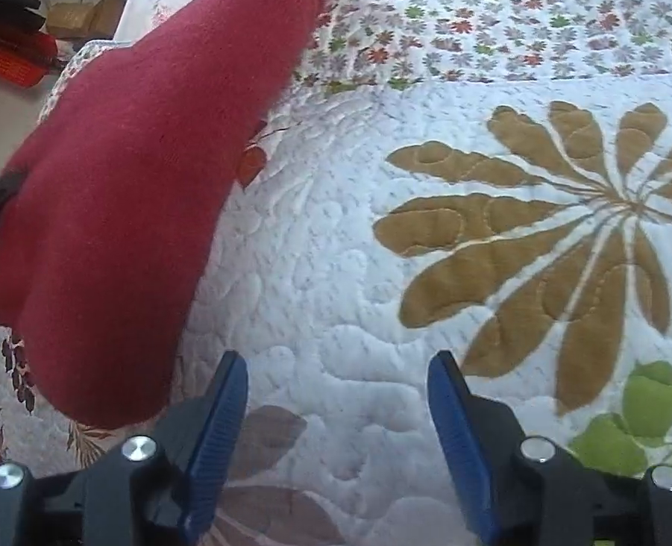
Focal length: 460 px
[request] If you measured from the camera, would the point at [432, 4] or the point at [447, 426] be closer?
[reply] the point at [447, 426]
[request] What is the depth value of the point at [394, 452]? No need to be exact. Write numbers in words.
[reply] six inches
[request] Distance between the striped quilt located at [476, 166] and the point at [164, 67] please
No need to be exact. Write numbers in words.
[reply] not in this picture
